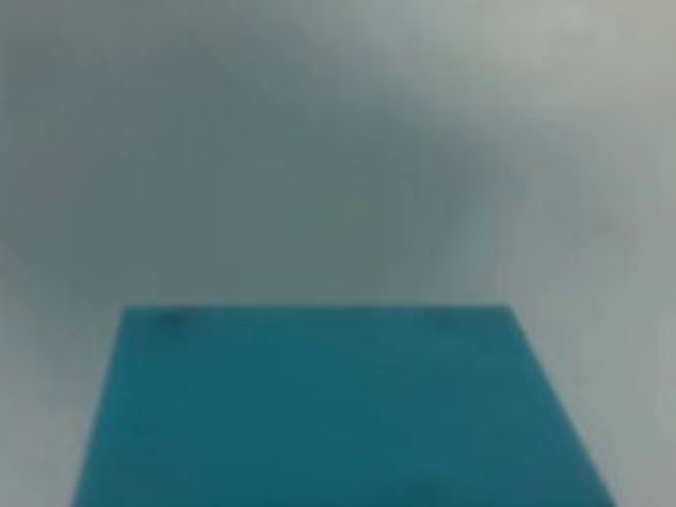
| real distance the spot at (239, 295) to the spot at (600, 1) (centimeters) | 8.0 |
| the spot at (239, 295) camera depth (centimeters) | 22.1 |
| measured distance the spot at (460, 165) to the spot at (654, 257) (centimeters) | 3.8 |
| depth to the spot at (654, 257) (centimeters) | 21.6 |
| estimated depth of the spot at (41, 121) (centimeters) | 21.1 |
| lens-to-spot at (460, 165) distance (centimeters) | 21.1 |
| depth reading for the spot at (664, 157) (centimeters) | 21.0 |
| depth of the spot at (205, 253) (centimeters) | 21.9 |
